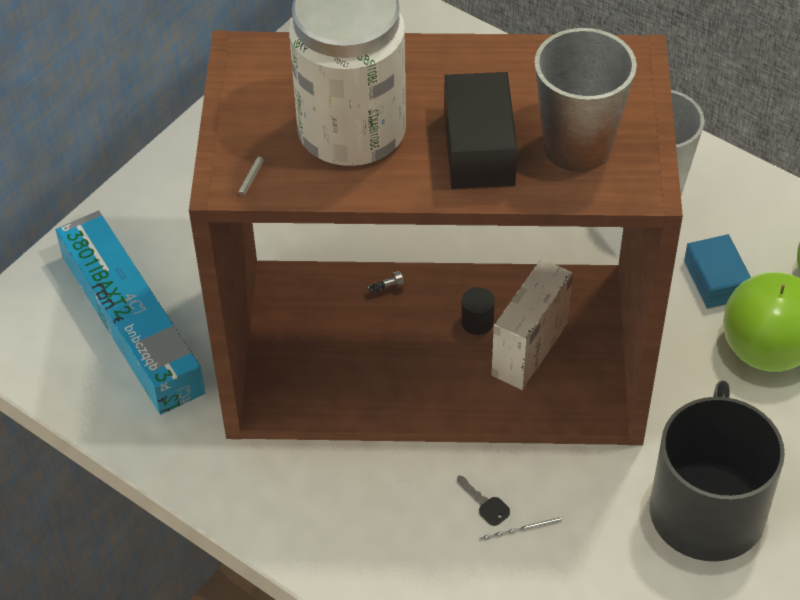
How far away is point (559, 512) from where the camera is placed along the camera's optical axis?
1376 millimetres

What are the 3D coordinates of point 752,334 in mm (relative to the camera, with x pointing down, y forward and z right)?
(28, 1410, 283)

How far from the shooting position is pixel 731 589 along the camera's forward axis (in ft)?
4.371

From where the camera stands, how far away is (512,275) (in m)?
1.508

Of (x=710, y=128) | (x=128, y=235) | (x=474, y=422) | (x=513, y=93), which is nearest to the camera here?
(x=513, y=93)

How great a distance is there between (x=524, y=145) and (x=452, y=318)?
278 mm

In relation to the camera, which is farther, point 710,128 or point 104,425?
point 710,128

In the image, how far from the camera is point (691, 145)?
147.4 cm

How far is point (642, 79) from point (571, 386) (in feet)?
0.930

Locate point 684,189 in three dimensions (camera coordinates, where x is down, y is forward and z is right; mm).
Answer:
(-99, 1583, 256)

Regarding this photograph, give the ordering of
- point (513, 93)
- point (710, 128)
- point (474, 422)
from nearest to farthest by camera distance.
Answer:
point (513, 93) → point (474, 422) → point (710, 128)

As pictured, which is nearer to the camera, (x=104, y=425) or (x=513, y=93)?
(x=513, y=93)

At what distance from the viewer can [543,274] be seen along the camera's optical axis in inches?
55.87

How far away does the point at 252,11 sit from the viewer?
1720 millimetres

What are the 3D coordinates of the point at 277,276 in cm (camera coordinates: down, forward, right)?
(-2.0, 151.1, -10.5)

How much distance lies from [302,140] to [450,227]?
35.3 centimetres

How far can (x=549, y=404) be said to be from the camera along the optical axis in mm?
1425

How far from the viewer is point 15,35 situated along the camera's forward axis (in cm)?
144.0

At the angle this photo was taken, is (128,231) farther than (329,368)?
Yes

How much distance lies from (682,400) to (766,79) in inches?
18.05

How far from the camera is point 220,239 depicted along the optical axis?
4.188 ft

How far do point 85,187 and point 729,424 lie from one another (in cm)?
64.2

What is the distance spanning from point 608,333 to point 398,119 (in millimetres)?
348
